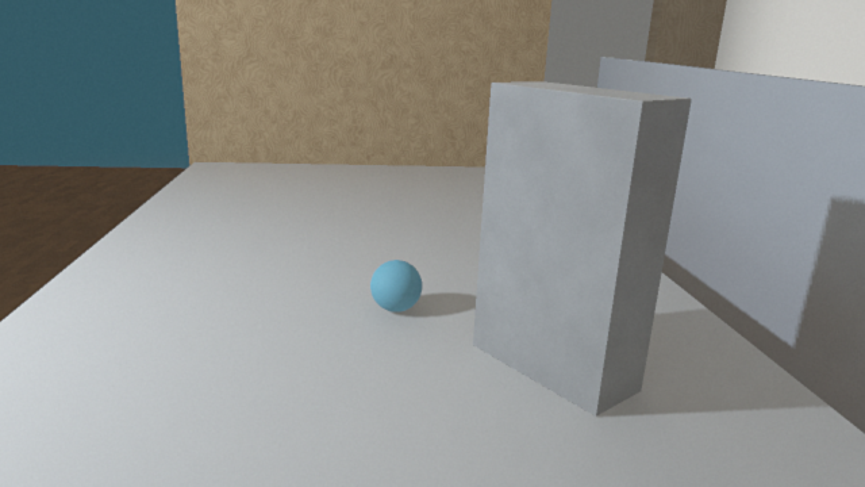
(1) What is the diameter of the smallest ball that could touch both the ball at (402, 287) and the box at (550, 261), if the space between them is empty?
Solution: approximately 0.083m
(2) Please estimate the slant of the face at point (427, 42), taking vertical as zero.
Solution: approximately 0 deg
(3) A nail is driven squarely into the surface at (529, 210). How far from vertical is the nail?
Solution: approximately 90 deg
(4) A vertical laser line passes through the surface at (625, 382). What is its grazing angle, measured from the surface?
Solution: approximately 0 deg
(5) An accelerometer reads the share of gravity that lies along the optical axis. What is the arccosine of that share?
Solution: approximately 71 deg
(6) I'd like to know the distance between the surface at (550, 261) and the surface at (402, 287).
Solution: approximately 0.189m
